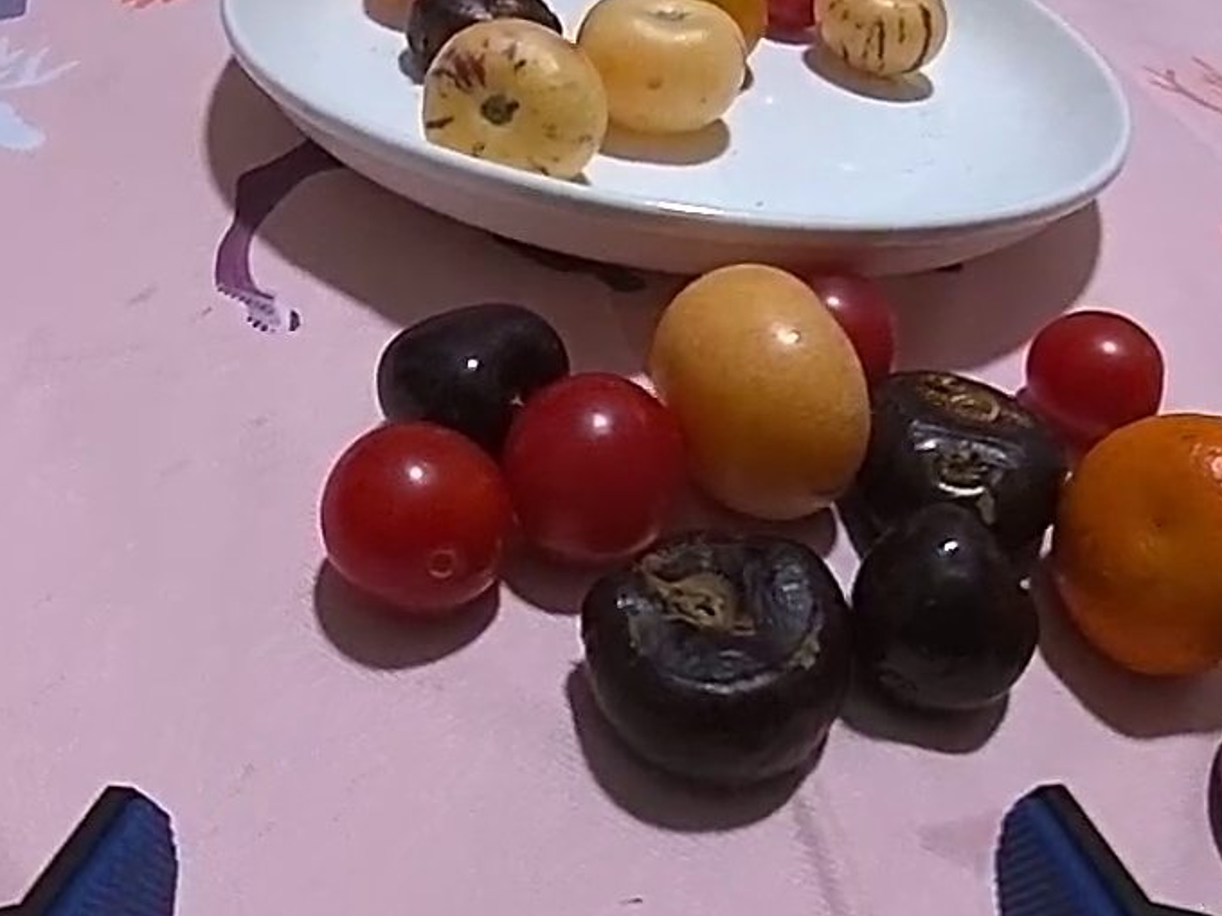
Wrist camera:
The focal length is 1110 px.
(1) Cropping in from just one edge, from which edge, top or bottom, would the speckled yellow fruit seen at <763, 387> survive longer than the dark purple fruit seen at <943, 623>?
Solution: bottom
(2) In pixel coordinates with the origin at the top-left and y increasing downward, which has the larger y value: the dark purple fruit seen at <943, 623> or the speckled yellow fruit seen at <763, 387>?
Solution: the dark purple fruit
